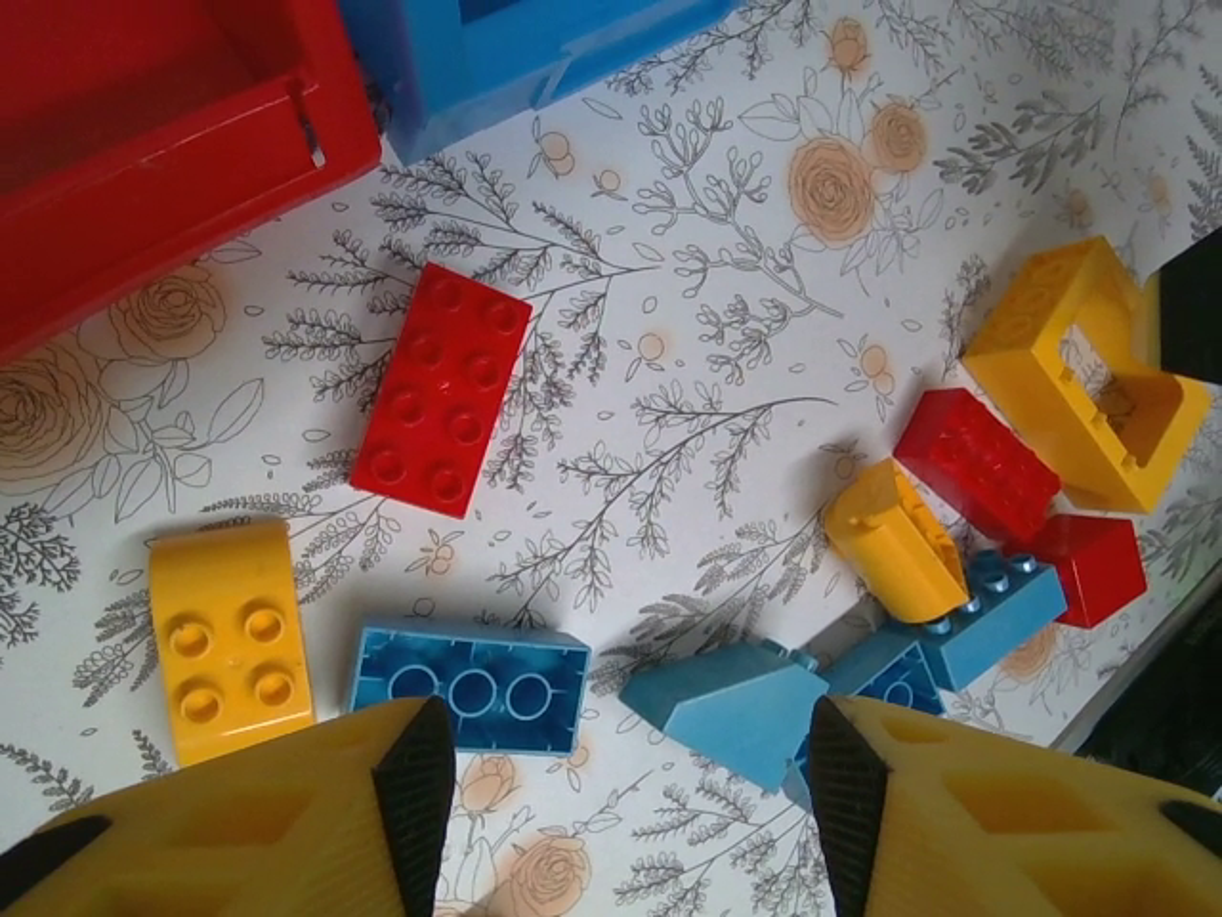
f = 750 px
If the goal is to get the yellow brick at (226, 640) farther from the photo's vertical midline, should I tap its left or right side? right
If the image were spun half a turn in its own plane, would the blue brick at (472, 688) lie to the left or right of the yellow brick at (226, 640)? left
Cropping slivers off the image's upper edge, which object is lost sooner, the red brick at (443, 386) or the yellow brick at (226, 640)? the red brick
